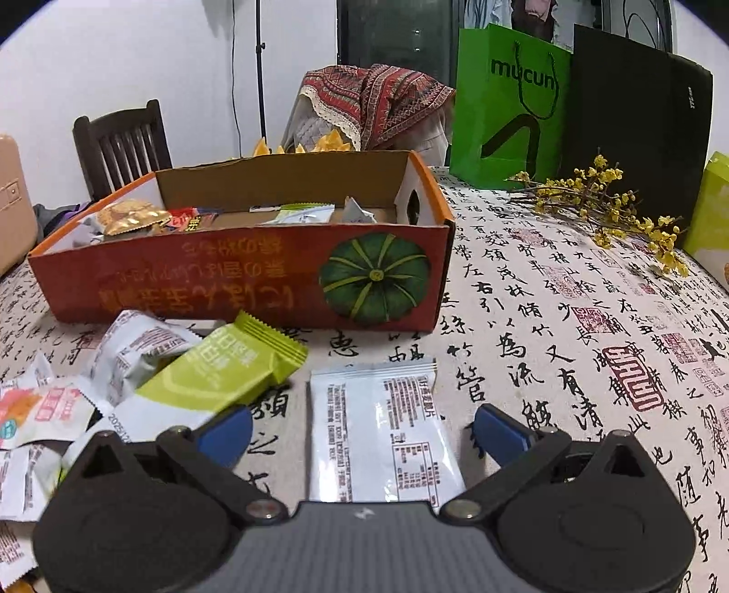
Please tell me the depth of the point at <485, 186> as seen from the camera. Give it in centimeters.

Approx. 46.6 cm.

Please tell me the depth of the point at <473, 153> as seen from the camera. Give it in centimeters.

Approx. 45.0 cm.

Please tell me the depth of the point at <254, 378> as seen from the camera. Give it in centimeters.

Approx. 15.0 cm.

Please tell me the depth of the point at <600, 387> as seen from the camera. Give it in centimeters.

Approx. 16.6 cm.

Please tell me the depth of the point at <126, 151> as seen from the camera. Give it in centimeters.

Approx. 73.5 cm.

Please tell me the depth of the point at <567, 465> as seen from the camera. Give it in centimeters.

Approx. 7.7 cm.

